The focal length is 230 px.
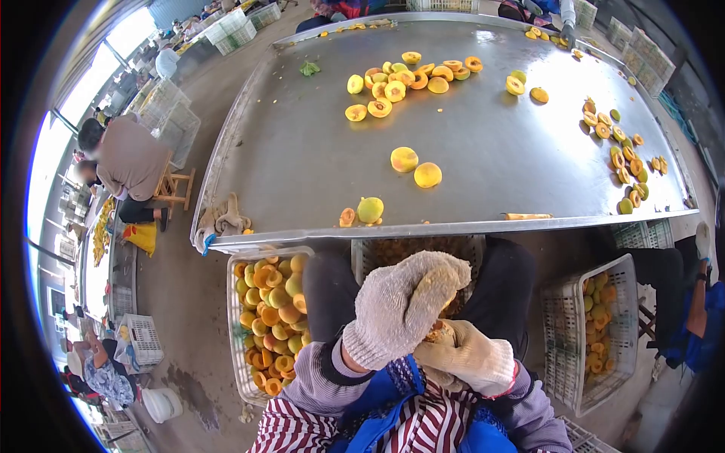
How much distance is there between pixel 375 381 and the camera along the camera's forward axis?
328 mm

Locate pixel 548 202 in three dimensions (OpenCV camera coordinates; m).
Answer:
(0.411, -0.064, 0.461)

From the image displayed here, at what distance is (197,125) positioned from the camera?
1473mm

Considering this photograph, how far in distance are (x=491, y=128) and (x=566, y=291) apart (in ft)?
1.950

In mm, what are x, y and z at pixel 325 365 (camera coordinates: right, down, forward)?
(-63, 153, 221)

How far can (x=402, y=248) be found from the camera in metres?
0.860

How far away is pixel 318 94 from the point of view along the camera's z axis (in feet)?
2.206

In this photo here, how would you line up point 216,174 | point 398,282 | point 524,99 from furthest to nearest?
point 216,174 > point 524,99 > point 398,282

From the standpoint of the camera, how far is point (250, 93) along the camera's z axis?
2.503 feet

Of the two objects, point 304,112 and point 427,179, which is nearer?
point 427,179

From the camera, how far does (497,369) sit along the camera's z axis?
0.188 metres

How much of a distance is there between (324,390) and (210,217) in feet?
2.033

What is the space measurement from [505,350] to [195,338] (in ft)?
5.027

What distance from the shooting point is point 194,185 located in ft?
3.990

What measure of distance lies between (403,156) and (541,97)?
1.801 ft

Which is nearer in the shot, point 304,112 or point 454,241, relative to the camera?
point 304,112

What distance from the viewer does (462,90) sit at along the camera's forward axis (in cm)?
59.7

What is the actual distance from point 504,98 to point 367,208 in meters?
0.553

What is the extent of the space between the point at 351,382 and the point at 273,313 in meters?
0.476

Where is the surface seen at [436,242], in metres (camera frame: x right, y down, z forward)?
(0.209, 0.051, 0.860)

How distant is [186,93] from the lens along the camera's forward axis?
1.846m

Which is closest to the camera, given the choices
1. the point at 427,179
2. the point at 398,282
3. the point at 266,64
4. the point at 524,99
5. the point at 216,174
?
the point at 398,282

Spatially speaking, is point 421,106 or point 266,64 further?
point 266,64
